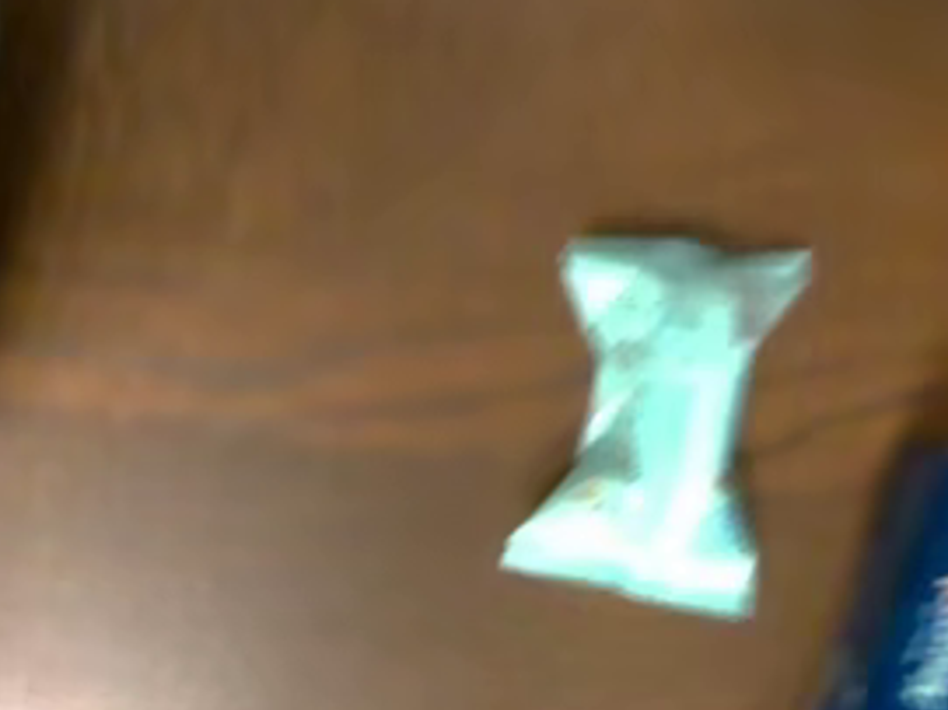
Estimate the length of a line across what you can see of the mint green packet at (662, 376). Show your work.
True size ≈ 12.5 cm
Endpoints: (624, 593), (686, 242)
Size in the image = √((686 - 624)² + (593 - 242)²) = 356 px
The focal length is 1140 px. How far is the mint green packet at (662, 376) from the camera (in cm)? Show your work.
Distance from the camera = focal length × true size / size in the image = 1140 × 12.5 / 356 = 40.0 cm
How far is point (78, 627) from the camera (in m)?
0.385
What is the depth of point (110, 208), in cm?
40.1
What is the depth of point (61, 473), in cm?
38.9
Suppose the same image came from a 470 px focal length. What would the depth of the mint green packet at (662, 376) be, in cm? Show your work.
Distance from the camera = focal length × true size / size in the image = 470 × 12.5 / 356 = 16.5 cm
